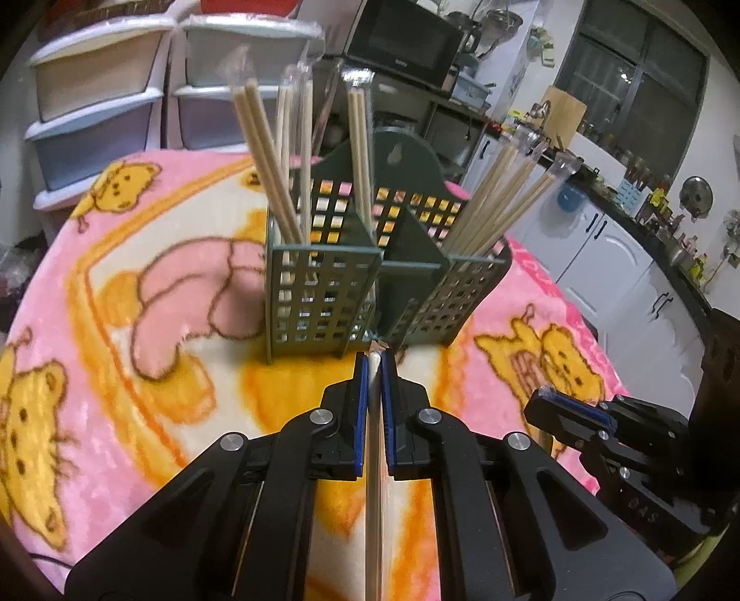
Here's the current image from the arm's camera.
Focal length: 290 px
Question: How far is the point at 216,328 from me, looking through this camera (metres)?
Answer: 0.207 metres

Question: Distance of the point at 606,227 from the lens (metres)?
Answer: 1.115 metres

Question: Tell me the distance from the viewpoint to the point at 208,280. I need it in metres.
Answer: 0.238 metres

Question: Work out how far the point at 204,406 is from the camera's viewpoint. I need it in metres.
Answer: 0.161 metres

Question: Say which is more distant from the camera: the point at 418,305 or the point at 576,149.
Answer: the point at 576,149

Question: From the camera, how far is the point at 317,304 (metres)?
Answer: 0.178 metres

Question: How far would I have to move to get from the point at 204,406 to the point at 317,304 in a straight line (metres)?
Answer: 0.108 metres

